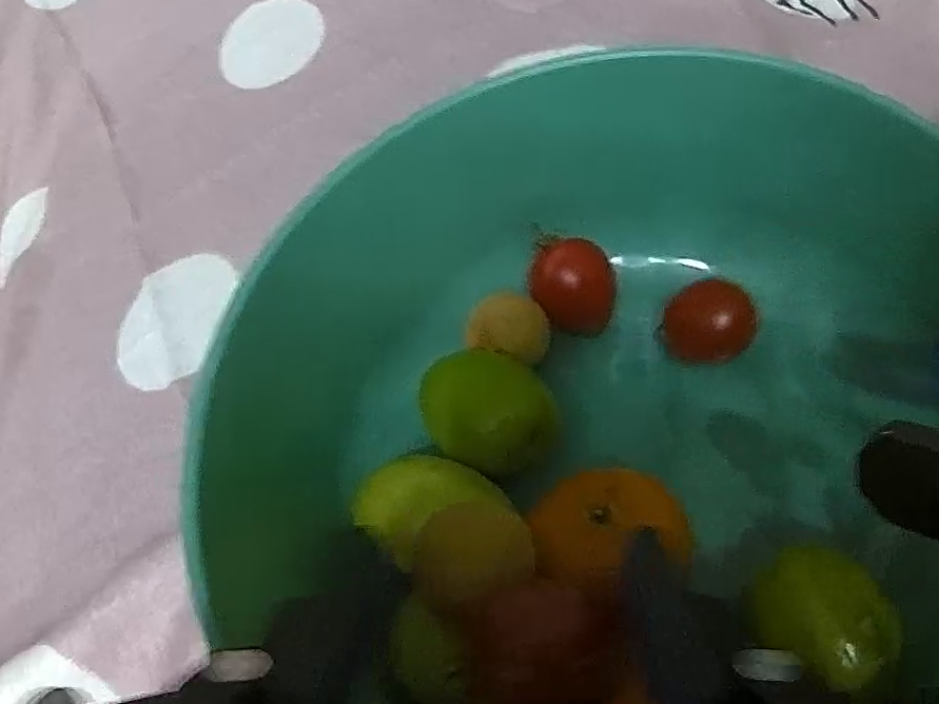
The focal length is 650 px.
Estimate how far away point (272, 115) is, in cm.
32.0
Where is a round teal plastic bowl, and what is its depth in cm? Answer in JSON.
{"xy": [725, 118], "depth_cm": 17.3}
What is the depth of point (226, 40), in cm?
34.1
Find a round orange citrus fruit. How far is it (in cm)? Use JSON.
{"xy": [604, 519], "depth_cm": 14.5}
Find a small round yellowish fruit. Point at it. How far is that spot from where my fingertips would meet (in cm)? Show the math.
Where the fingertips would meet: at (506, 542), depth ~ 13.1 cm
Small round yellowish fruit: at (509, 329), depth ~ 19.5 cm
Ahead = object depth - fingertip depth = 19.5 - 13.1 = 6.4 cm
Right of the fingertips ~ 0.1 cm
Down from the fingertips ~ -4.8 cm
Straight-line distance = sqrt(ahead**2 + right**2 + down**2) = sqrt(6.4**2 + 0.1**2 + (-4.8)**2) = 8.0 cm
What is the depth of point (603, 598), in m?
0.126
